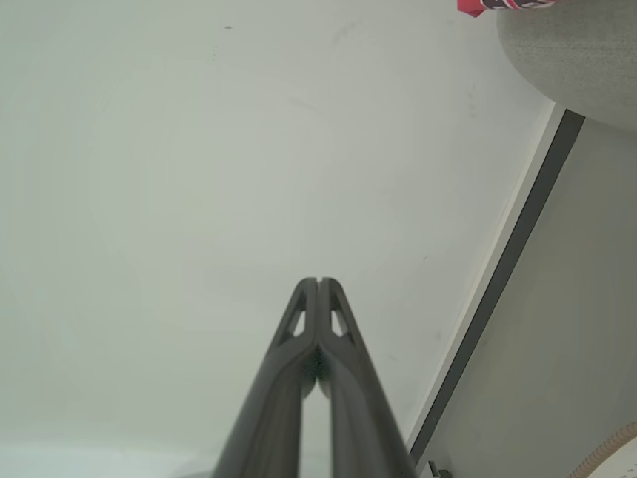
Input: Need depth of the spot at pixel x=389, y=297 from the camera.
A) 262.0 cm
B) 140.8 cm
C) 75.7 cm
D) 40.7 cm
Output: C
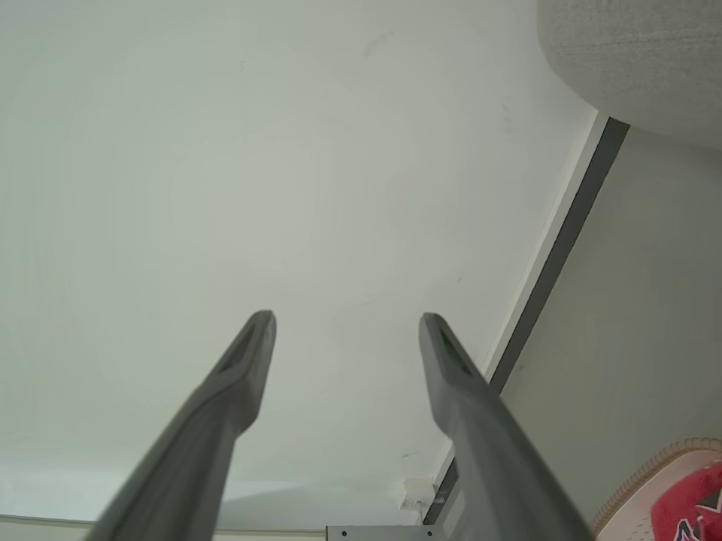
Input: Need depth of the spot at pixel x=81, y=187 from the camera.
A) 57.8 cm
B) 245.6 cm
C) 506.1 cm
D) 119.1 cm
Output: A
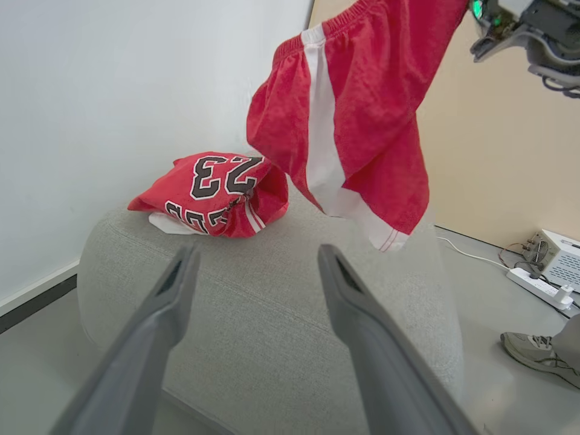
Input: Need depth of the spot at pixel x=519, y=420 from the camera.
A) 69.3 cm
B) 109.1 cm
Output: A
